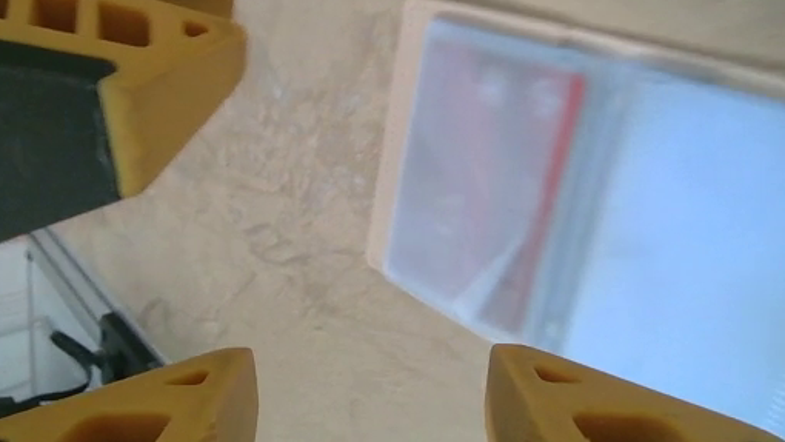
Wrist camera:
Input: Would a 3 centimeters advance of the TCP along its approach vector fall short of the card holder located at x=711, y=236? Reply YES or NO.
Output: YES
Input: How deep is the credit card located at x=488, y=174 relative to the fingertips, in the gripper's pointing direction in cm?
Output: 10.8
Input: How far is the card holder located at x=711, y=236 displaced sideways from the gripper fingers in cm? Use signs: + is left.
Output: -8.4
Input: Do we move right or left to line up with the credit card located at x=488, y=174?
Output: right
